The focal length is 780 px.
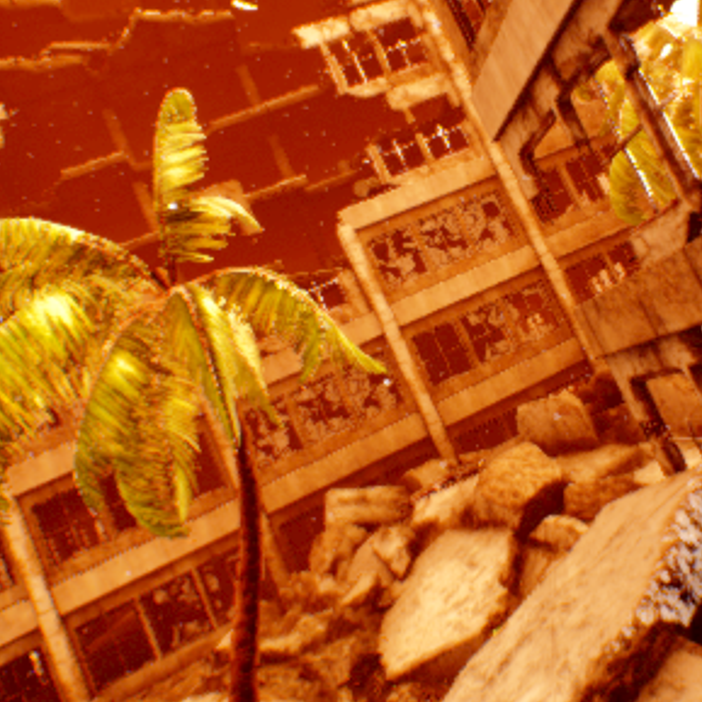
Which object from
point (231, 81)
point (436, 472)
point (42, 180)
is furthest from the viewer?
point (42, 180)

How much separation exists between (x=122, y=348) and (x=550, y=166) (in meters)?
16.4

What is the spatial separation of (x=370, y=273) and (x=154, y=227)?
10.7 m

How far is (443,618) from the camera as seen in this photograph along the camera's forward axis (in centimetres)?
1352

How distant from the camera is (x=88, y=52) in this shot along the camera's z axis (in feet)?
86.4

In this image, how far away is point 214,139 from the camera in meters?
28.1

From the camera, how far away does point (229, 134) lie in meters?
28.3

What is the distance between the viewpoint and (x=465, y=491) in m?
16.8

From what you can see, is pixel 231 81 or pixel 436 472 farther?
pixel 231 81

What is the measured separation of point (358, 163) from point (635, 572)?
22.7 m

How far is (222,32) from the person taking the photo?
89.0ft

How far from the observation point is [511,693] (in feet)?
21.6

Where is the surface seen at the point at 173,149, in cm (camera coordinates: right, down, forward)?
(-225, -271, 1057)

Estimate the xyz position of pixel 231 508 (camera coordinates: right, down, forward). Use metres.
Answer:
(-2.75, 3.80, 20.89)

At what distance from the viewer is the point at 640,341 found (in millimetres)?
7826

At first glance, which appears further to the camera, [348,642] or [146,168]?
[146,168]

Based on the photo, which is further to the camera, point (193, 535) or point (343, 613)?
point (193, 535)

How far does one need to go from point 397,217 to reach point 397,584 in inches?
410

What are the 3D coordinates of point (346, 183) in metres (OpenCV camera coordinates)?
(-0.03, -6.02, 27.39)

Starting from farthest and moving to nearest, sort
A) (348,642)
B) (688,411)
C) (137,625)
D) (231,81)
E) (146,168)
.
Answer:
1. (137,625)
2. (231,81)
3. (146,168)
4. (688,411)
5. (348,642)

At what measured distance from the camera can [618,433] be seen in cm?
1708

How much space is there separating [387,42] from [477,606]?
18224 millimetres

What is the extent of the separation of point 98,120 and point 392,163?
36.5 ft
